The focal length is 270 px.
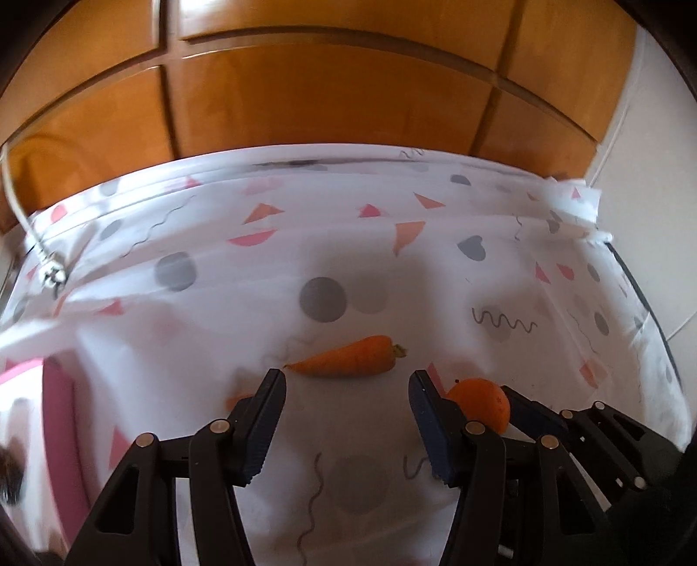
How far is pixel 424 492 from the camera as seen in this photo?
109 mm

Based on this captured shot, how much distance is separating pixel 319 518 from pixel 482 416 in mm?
92

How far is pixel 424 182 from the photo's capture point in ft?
0.88

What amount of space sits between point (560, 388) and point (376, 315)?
6.20 inches

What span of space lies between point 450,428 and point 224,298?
0.473 feet

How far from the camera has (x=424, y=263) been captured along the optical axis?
19.5 cm

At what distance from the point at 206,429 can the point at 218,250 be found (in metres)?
0.11

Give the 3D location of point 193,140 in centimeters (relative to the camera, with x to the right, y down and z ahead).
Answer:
(-16.4, -17.6, 21.4)

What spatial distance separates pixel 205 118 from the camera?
199 millimetres

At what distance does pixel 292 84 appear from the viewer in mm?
199

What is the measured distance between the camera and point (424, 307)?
0.18 meters

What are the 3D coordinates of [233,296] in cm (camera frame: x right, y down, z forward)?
(-7.1, -0.4, 15.8)

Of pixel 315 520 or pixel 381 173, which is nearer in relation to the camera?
pixel 315 520

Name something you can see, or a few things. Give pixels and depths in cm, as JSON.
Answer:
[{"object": "carrot", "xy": [348, 362], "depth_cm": 13.4}]

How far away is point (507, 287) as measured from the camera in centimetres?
19.9

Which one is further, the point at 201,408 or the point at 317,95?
the point at 317,95

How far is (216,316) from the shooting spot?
15.0 cm

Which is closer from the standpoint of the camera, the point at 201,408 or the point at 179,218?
the point at 201,408
